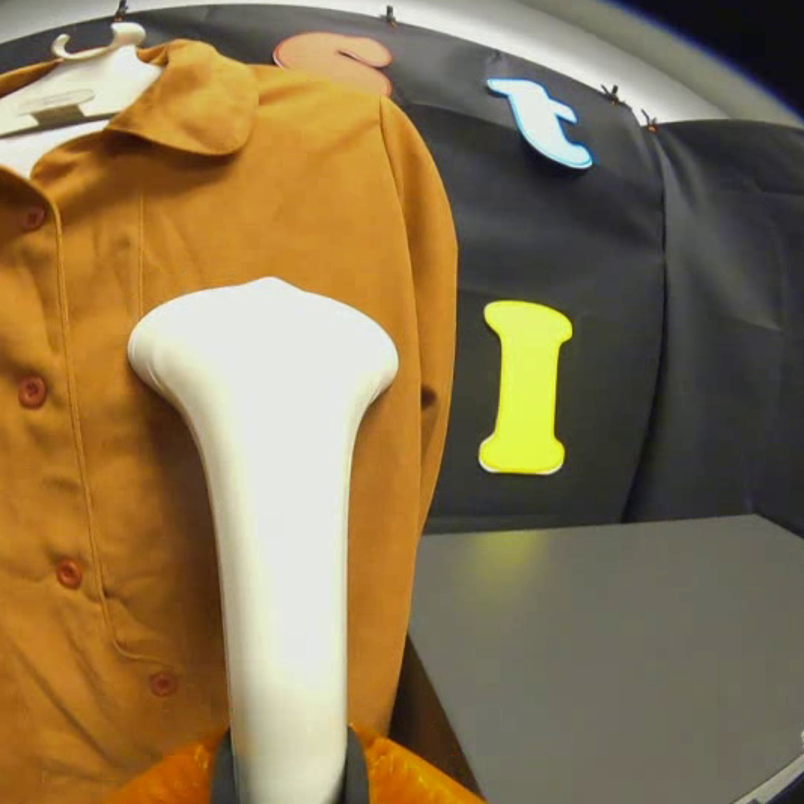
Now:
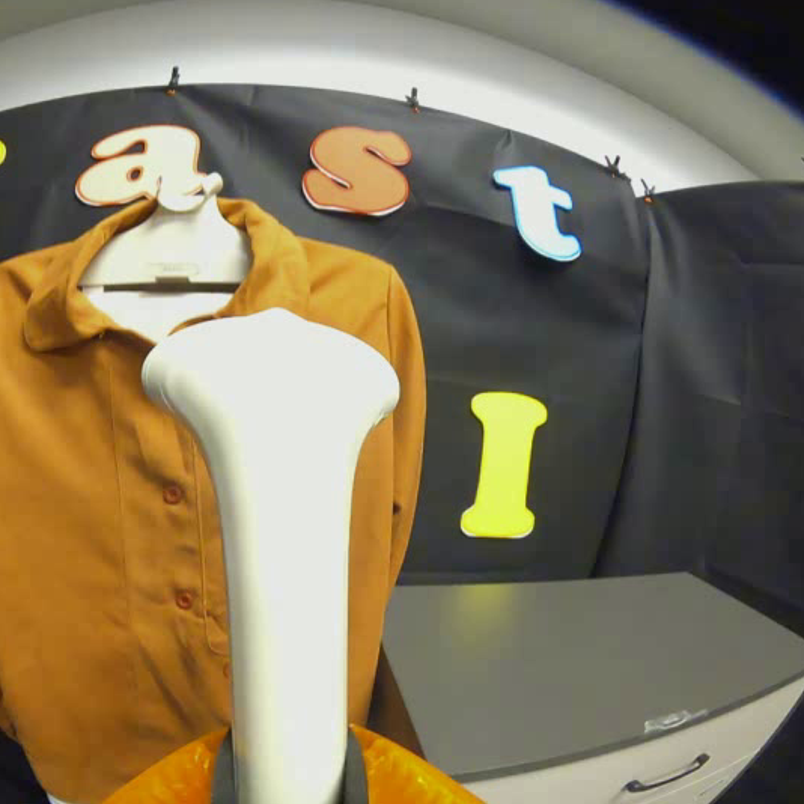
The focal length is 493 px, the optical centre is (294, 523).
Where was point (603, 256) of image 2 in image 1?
[615, 170]
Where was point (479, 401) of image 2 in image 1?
[494, 310]
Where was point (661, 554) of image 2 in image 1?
[703, 494]
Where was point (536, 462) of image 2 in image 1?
[563, 384]
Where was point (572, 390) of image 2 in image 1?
[597, 304]
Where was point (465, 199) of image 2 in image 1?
[458, 101]
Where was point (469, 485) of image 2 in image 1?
[488, 410]
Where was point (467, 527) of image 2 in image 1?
[487, 462]
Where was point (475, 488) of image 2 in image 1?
[494, 413]
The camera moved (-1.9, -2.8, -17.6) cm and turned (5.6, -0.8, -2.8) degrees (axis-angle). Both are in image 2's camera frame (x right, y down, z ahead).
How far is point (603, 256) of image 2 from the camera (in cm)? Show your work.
In image 1: (615, 170)
Lens distortion: too large to triangulate
Depth by eye ≈ 76.2 cm
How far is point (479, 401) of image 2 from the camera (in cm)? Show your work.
In image 1: (494, 310)
Lens distortion: too large to triangulate
Depth by eye ≈ 83.3 cm
